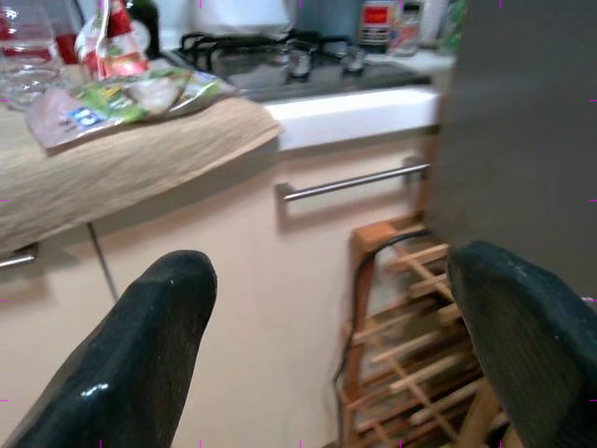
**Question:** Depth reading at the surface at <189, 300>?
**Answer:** The camera is 8.1cm from the surface at <189, 300>.

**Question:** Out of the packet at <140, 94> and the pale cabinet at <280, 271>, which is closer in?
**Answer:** The packet is closer to the camera.

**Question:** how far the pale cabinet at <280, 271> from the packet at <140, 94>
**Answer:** That's roughly 24.7cm.

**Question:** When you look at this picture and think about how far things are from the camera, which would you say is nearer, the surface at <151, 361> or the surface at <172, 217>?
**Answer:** The surface at <151, 361>, it seems.

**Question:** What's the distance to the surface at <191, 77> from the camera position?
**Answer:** I'd say 37.1cm.

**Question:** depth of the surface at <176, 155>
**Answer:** The depth is 32.7cm.

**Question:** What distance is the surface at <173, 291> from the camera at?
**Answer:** Close to 7.4cm.

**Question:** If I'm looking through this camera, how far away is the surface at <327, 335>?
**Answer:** Approximately 56.6cm.

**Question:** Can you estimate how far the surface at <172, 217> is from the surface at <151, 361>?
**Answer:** It comes to 33.0cm.

